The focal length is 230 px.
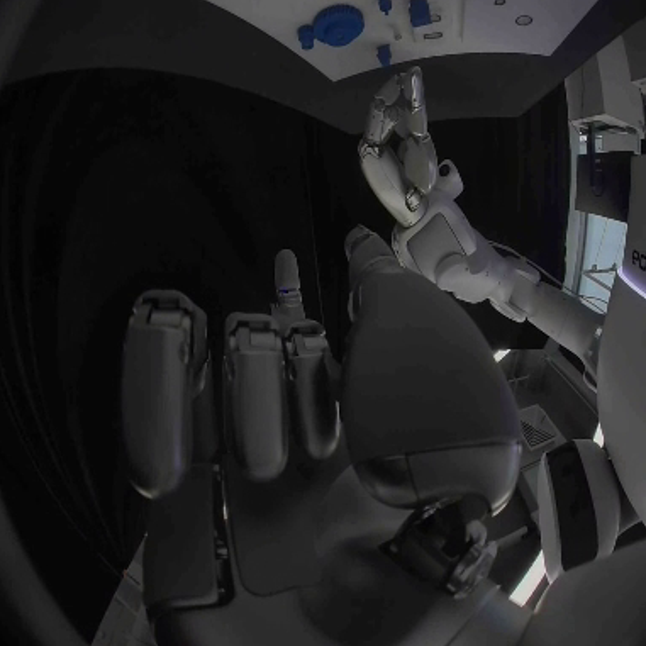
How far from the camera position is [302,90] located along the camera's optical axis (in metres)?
0.359

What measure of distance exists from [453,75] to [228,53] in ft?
1.335

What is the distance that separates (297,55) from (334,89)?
0.158m

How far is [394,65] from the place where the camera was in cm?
27.7

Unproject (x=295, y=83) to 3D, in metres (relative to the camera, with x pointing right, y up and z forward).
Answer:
(-0.058, 0.354, 0.328)

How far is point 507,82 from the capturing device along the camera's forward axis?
0.846 feet

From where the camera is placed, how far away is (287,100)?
0.390 metres

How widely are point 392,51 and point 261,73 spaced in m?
0.212

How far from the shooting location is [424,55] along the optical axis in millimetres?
235

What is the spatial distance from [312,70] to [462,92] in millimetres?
364

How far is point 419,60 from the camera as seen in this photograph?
0.829ft

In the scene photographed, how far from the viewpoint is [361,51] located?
0.237 metres

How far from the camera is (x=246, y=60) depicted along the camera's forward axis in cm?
22.6

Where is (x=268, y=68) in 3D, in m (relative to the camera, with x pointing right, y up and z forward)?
(-0.093, 0.316, 0.261)
